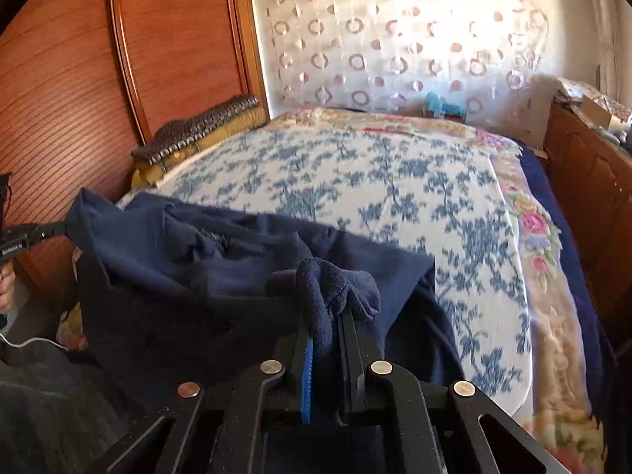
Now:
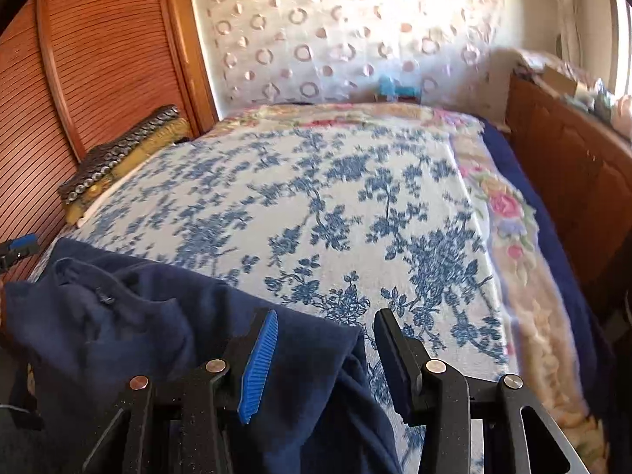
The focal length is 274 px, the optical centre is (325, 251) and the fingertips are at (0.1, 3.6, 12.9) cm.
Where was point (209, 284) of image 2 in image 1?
[323, 228]
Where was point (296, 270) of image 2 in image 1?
[381, 230]
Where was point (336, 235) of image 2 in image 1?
[409, 212]
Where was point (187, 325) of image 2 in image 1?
[309, 250]
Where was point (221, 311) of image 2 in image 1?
[336, 243]
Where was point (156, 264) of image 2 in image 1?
[266, 214]
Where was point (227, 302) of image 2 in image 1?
[340, 239]
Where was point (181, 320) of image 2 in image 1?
[305, 246]
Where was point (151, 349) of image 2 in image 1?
[273, 267]
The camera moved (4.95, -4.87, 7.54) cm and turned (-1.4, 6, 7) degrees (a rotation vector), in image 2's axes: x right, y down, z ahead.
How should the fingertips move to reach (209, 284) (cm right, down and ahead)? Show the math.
Match in image 1: (323, 228)
Lens distortion: too large to triangulate
Estimated depth ~ 17.3 cm
Right of the camera ~ -7.8 cm
Down from the camera ~ 2.3 cm
From the fingertips = (right, down, depth) - fingertips = (-7.8, 2.3, 17.3) - (0.1, 3.6, 12.9) = (-7.9, -1.3, 4.4) cm
Would closing now pinch that exact spot? no
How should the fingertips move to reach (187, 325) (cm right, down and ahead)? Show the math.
Match in image 1: (309, 250)
Lens distortion: too large to triangulate
Estimated depth ~ 15.4 cm
Right of the camera ~ -8.8 cm
Down from the camera ~ 4.7 cm
From the fingertips = (right, down, depth) - fingertips = (-8.8, 4.7, 15.4) - (0.1, 3.6, 12.9) = (-8.9, 1.1, 2.5) cm
Would closing now pinch that exact spot? no
